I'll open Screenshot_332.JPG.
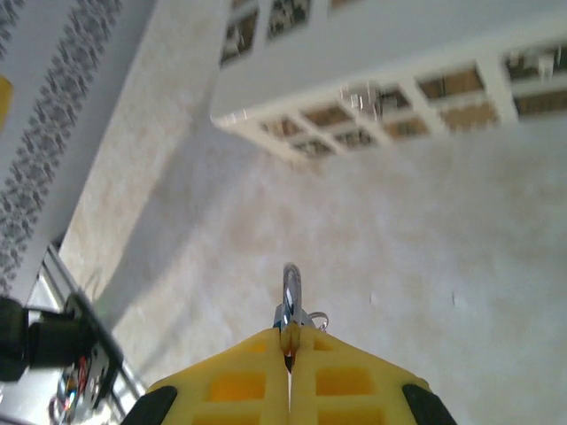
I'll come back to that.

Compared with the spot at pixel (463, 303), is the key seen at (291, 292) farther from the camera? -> No
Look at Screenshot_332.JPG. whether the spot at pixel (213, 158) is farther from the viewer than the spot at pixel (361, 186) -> Yes
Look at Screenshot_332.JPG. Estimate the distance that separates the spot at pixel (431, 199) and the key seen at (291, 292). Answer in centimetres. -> Around 15.8 cm
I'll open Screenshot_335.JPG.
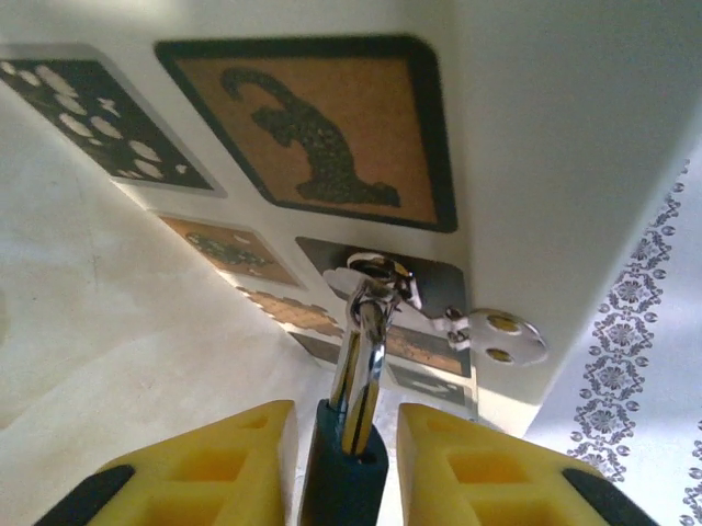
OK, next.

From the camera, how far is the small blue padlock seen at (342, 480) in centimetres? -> Around 7.7 cm
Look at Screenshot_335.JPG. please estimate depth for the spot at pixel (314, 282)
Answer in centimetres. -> Around 9.3 cm
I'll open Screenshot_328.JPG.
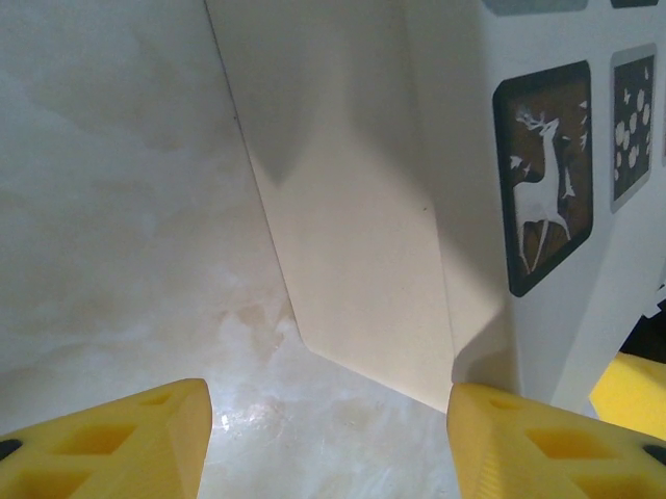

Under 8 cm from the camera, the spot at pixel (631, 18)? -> No
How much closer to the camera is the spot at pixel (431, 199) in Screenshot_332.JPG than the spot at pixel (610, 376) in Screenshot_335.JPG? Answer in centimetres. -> 35.7 cm
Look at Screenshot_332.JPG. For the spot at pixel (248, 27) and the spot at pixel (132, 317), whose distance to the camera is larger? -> The spot at pixel (132, 317)
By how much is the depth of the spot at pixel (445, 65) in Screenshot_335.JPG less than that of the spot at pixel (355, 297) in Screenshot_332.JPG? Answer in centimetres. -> 19.9 cm
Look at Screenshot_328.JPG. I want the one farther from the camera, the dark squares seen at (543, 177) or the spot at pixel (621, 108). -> The spot at pixel (621, 108)
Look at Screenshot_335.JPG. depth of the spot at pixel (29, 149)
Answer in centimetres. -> Around 6.8 cm
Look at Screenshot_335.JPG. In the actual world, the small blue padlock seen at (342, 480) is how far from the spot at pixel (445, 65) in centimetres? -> Around 6.9 cm
